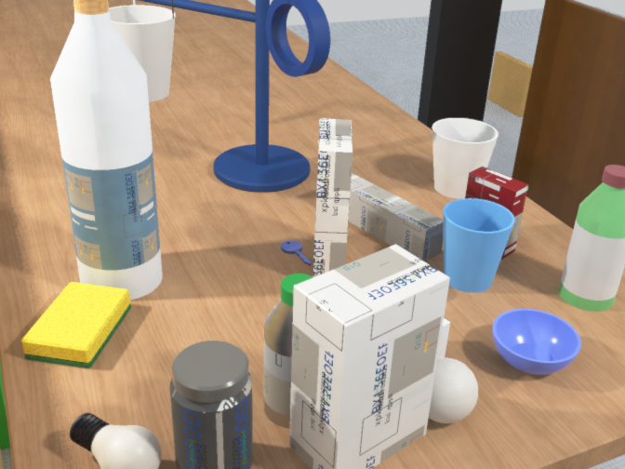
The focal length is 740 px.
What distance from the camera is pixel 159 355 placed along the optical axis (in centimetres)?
72.7

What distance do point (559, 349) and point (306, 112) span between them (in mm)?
704

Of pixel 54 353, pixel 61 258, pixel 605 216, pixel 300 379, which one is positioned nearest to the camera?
pixel 300 379

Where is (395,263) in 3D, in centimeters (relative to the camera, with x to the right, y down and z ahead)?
(6.5, 2.3, 57.5)

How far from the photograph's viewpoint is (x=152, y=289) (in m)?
0.819

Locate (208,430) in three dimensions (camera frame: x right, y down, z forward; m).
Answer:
(-0.076, 0.144, 0.548)

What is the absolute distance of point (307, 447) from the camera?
60.2cm

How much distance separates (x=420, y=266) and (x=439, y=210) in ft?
1.459

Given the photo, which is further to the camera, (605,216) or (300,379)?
(605,216)

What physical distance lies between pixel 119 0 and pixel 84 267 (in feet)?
4.359

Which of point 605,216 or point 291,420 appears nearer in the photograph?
point 291,420

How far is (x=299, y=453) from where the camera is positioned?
2.022ft

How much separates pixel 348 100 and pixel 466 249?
0.629m

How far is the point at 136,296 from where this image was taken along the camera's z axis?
80.4cm

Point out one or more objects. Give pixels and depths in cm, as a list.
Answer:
- box [332,194]: 78.0 cm
- bottle [107,154]: 71.5 cm
- bowl [535,341]: 75.4 cm

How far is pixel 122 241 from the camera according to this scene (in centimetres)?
76.5

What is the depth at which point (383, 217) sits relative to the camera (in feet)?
2.995

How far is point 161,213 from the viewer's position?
3.181ft
